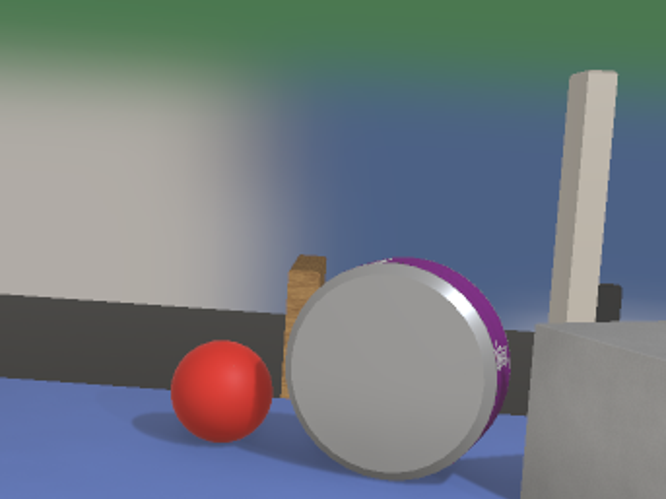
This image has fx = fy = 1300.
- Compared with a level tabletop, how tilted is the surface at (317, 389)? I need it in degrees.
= 90
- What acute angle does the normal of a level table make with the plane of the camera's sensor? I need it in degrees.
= 6
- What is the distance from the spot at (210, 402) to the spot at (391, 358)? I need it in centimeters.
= 8
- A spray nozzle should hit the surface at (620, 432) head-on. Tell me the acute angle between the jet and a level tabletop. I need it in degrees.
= 0
